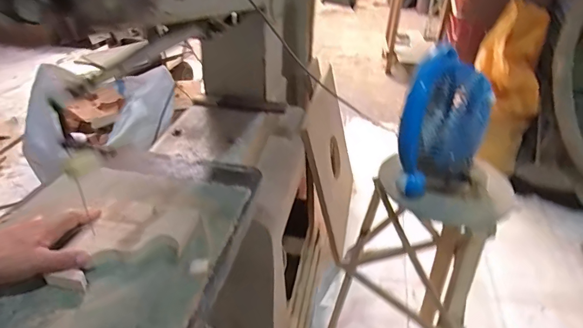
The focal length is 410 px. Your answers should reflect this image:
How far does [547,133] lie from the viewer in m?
1.914

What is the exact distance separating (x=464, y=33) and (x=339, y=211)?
1.246 m

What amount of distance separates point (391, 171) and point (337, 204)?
70.9 cm

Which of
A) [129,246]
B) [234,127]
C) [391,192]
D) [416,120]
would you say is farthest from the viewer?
[234,127]

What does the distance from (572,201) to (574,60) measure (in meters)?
0.613

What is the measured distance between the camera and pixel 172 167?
765mm

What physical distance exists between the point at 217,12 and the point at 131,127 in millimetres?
492

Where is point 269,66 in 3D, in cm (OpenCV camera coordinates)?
(-6.0, -26.4, 110.8)

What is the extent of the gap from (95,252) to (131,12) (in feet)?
1.047

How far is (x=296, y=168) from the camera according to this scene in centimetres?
107.8

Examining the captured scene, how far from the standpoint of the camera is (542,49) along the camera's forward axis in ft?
5.953

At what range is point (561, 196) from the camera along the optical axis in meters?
1.755

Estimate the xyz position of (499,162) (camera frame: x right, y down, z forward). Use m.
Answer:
(0.919, -0.006, 1.795)

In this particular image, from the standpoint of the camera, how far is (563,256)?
5.019ft

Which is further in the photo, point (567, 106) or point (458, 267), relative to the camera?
point (567, 106)

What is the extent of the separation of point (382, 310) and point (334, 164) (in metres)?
0.533

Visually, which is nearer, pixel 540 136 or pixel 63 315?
pixel 63 315

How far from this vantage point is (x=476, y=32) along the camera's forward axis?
2079 millimetres

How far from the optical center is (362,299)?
1.296m

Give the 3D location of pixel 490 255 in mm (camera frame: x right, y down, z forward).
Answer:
(733, 335, 1499)

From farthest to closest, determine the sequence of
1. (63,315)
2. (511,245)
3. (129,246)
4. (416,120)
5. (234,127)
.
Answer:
1. (511,245)
2. (234,127)
3. (416,120)
4. (129,246)
5. (63,315)

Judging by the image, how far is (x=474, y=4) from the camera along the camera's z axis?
201.3 centimetres

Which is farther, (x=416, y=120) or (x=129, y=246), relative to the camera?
(x=416, y=120)
